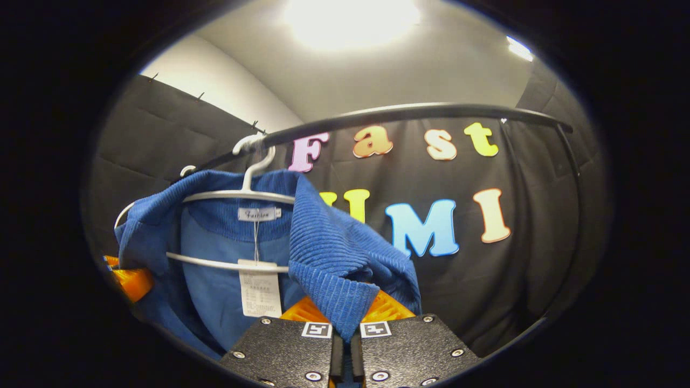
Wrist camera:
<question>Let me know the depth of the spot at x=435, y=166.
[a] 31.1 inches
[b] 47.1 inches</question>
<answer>a</answer>
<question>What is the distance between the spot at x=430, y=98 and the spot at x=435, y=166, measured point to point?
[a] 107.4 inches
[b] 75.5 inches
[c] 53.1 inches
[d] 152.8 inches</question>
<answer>b</answer>
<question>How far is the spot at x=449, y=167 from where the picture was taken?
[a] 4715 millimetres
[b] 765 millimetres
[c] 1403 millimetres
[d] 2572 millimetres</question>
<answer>b</answer>
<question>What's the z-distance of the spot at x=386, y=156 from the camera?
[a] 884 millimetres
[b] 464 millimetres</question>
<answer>a</answer>
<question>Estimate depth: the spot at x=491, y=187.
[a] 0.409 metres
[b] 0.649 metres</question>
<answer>b</answer>
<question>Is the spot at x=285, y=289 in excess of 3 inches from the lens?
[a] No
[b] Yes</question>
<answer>b</answer>
